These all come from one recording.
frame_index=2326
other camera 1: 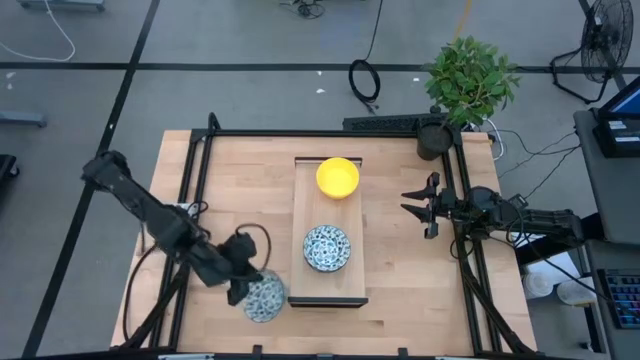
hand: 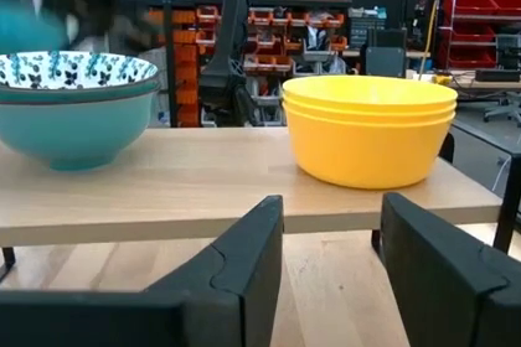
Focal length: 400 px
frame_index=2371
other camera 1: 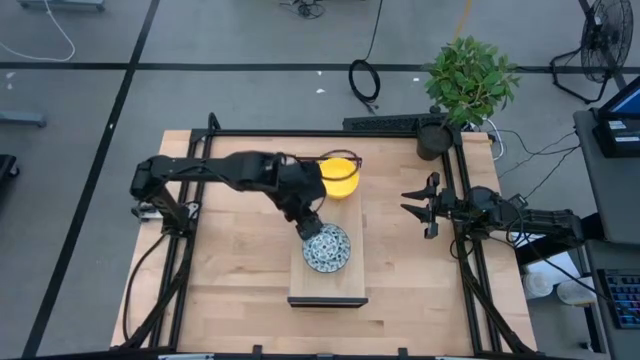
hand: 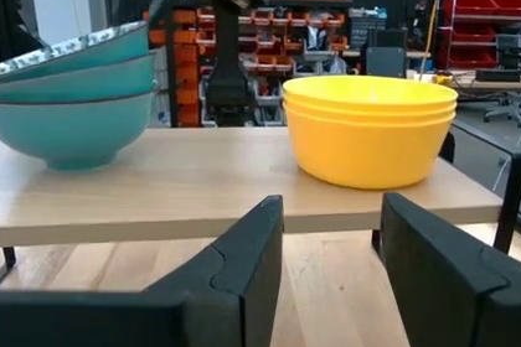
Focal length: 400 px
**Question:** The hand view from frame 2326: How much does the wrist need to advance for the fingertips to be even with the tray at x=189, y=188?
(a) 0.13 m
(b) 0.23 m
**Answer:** (a)

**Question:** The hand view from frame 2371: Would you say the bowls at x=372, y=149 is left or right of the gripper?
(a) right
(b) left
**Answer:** (a)

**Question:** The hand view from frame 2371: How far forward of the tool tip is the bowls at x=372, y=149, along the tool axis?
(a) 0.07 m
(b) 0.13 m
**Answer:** (b)

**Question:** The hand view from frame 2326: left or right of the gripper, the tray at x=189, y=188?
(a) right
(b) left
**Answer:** (b)

